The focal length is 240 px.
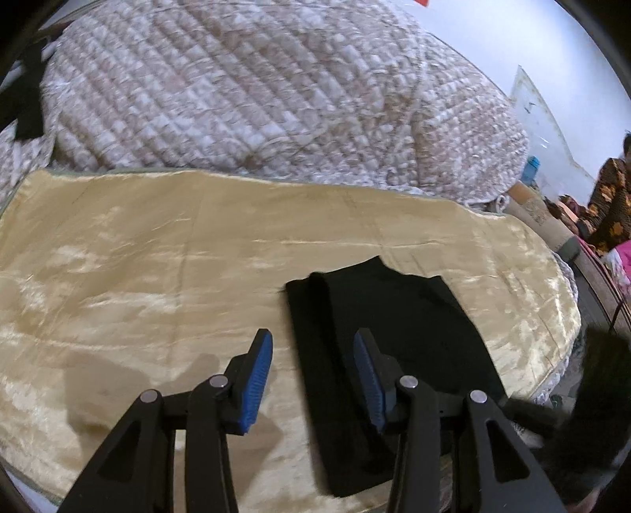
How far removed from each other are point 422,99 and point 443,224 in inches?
11.08

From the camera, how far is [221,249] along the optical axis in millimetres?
257

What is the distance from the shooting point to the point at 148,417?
0.053m

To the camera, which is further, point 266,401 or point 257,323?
point 257,323

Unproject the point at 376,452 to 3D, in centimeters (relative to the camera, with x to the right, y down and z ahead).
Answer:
(4.7, 13.2, 13.6)

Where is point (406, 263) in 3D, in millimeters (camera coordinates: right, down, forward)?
(134, -10, 327)

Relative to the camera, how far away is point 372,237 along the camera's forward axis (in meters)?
0.349

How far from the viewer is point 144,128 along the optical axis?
1.004ft

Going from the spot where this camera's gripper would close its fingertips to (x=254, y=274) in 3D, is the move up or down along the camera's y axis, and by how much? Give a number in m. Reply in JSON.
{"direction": "up", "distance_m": 0.032}

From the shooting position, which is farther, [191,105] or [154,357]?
[191,105]

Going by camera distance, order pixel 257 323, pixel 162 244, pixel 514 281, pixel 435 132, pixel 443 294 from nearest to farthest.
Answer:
pixel 257 323 → pixel 162 244 → pixel 443 294 → pixel 514 281 → pixel 435 132

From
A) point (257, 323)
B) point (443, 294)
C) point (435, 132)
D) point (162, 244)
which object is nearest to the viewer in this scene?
point (257, 323)

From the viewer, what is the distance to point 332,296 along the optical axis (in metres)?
0.234

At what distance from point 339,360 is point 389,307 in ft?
0.277

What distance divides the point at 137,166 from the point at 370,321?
47.1 cm

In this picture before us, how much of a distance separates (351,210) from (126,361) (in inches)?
14.38

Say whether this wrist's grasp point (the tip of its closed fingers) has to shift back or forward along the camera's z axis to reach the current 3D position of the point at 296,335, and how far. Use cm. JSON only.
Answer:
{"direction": "forward", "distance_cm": 7.1}

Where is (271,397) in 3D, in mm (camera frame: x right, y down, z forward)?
(-29, 94, 161)

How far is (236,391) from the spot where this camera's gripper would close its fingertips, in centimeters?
6.4

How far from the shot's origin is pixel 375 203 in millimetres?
423

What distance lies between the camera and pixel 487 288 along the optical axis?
324 mm

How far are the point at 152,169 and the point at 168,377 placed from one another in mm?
372

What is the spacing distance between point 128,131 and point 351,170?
18.83 inches

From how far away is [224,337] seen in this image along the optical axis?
187mm

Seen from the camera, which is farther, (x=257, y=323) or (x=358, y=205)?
(x=358, y=205)

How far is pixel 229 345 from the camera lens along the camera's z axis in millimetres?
183

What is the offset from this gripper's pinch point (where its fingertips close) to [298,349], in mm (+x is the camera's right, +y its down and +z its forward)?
(-10, 29, 62)
